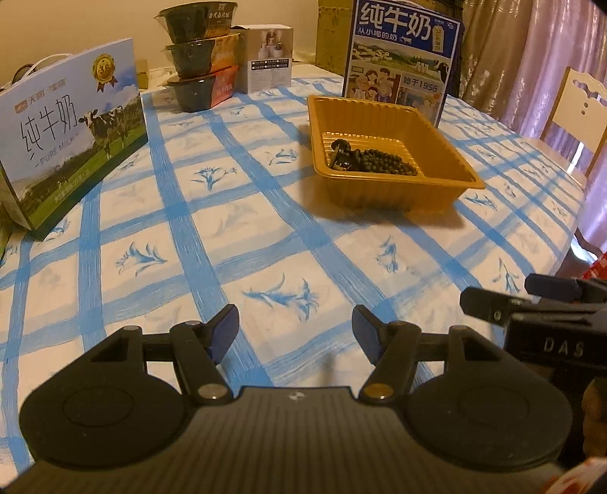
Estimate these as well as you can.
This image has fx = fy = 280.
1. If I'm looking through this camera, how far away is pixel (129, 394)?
Pixel (129, 394) sits about 5.2 centimeters away.
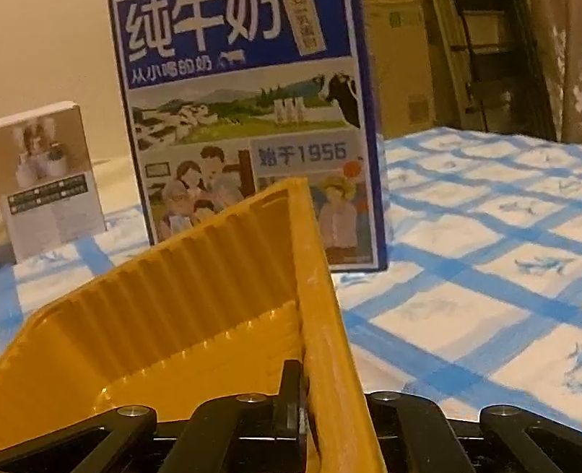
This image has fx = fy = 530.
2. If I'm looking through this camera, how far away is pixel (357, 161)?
Pixel (357, 161) sits about 43.5 centimeters away.
